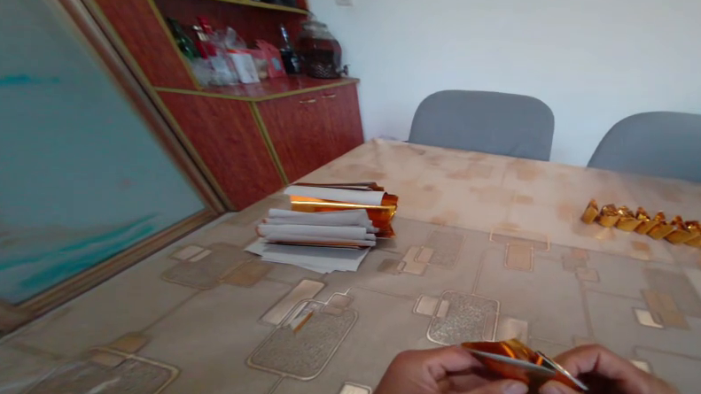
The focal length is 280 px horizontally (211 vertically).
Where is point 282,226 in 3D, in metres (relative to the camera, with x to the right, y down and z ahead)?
(-0.074, 0.046, 0.372)

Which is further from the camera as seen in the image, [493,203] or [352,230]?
[493,203]

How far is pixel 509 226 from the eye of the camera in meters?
0.382

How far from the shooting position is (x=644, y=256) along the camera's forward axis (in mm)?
280

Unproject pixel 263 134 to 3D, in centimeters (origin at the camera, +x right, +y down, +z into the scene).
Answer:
(-30.6, -32.0, 131.0)

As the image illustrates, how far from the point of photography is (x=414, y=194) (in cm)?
50.8

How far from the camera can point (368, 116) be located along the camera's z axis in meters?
2.046

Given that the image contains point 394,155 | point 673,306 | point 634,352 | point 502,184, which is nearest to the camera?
point 634,352

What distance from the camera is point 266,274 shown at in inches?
14.49

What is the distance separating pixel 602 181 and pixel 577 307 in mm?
450

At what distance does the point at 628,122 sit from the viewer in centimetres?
52.2

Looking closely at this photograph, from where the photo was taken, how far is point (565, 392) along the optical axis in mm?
126

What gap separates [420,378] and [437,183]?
0.451 m

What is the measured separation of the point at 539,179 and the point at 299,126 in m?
1.164

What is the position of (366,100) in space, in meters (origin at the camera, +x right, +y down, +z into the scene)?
(0.124, -0.852, 2.019)

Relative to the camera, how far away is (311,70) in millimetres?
1719

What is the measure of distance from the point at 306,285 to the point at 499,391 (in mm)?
240

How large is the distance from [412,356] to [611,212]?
436 mm

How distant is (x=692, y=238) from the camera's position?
10.84 inches

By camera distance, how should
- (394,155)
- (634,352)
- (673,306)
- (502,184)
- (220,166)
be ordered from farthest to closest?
(220,166) > (394,155) > (502,184) > (673,306) > (634,352)

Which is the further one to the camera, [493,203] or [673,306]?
[493,203]

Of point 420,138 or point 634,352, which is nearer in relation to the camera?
point 634,352

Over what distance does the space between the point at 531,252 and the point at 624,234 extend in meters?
0.181
